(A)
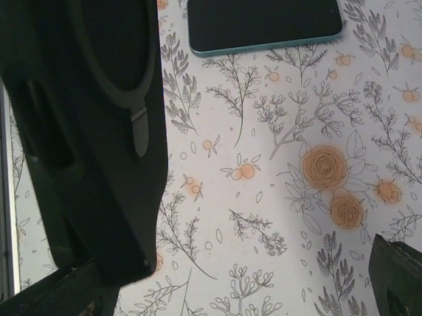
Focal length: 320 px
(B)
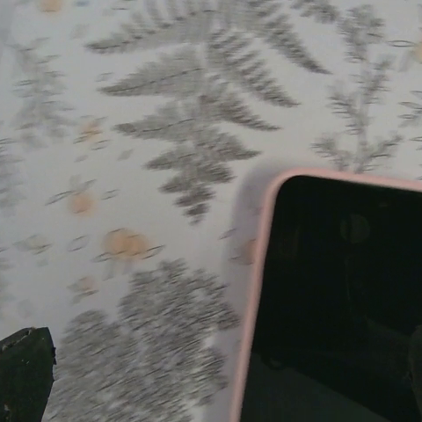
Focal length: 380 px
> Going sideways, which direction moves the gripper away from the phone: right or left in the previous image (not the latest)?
Left
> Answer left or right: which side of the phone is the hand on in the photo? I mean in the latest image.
Left
